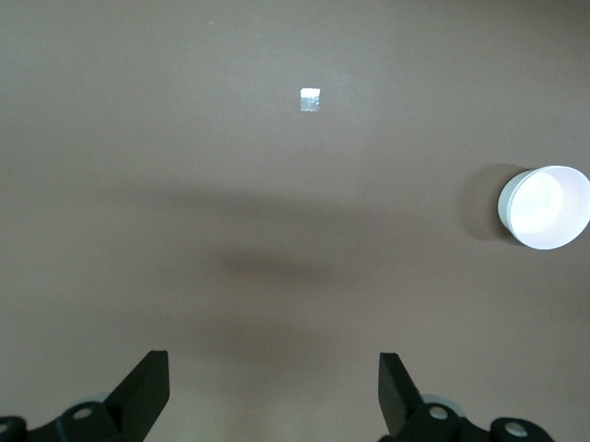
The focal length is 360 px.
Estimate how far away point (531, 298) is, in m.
0.58
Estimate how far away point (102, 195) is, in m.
0.52
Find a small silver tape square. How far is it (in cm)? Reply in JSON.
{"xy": [309, 99], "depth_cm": 49.1}
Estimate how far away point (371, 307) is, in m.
0.58
